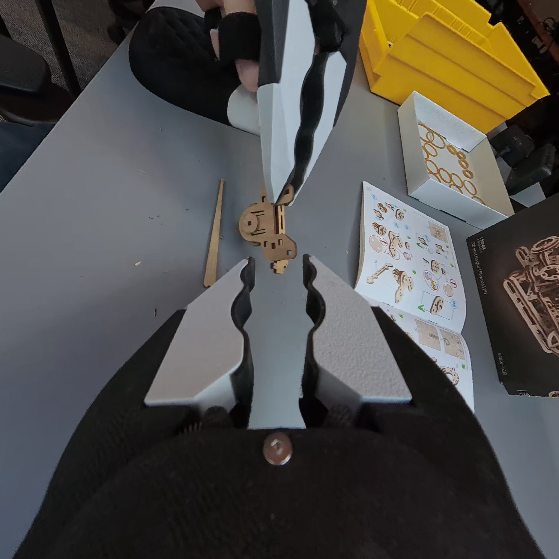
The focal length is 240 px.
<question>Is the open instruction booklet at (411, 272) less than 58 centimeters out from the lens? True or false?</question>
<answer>True.</answer>
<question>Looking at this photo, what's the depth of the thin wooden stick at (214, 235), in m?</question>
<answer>0.194 meters or so.</answer>
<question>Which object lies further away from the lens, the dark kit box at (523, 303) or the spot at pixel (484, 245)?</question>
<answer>That would be the spot at pixel (484, 245).</answer>
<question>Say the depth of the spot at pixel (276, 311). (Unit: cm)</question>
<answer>Its depth is about 19.5 centimeters.</answer>
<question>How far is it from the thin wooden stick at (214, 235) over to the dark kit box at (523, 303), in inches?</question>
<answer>~12.8 inches</answer>
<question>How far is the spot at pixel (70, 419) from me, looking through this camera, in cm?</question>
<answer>Roughly 12.9 centimeters from the viewpoint.</answer>
